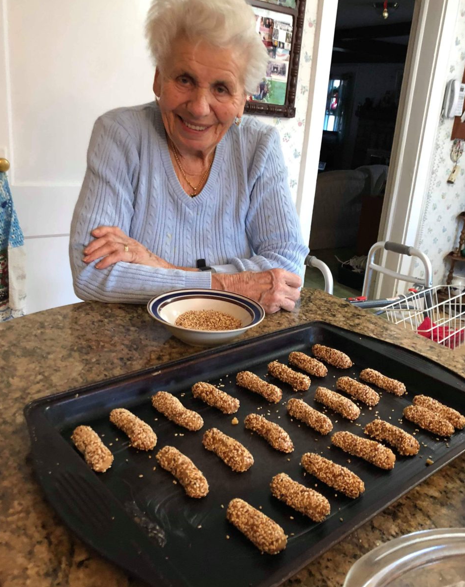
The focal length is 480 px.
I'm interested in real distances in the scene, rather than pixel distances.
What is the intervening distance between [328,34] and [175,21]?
1559mm

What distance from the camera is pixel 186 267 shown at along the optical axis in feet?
4.55

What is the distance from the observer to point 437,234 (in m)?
3.80

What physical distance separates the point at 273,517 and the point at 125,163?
1030 mm

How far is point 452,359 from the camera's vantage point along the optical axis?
106 centimetres

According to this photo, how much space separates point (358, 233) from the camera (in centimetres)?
518

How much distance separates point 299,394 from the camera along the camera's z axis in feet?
2.91

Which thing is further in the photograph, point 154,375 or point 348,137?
point 348,137

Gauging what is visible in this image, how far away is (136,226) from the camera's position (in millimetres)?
1389

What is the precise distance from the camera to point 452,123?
3.47 meters

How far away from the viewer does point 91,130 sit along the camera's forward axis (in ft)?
6.43

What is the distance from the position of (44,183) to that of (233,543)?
5.48 feet

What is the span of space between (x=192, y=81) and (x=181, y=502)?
106cm

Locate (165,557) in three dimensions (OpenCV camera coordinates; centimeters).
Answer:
(-7, 27, 49)

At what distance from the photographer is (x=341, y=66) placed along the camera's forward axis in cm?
939

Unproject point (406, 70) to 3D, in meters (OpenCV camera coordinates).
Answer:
(1.18, -1.50, 3.23)

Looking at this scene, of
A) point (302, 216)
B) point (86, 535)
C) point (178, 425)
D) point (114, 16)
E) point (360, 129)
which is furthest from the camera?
point (360, 129)

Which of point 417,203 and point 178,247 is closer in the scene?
point 178,247

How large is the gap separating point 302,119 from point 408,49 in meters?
1.26

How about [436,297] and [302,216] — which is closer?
[436,297]

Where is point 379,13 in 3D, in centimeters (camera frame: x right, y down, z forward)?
(189, -360, 616)

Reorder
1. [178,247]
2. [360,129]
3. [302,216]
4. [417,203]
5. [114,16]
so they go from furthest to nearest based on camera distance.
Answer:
[360,129] → [417,203] → [302,216] → [114,16] → [178,247]

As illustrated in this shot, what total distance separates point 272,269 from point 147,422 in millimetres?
606
